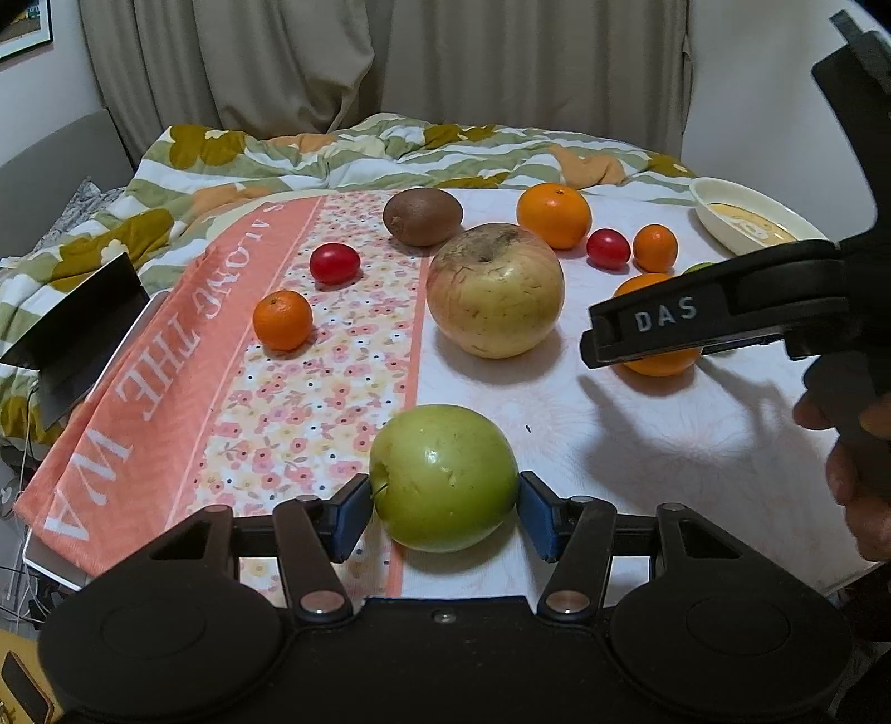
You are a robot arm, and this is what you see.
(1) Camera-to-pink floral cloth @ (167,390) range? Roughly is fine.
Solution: 203 millimeters
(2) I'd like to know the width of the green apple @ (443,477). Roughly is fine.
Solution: 50 millimeters
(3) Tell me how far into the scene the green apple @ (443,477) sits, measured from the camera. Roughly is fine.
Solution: 126 millimeters
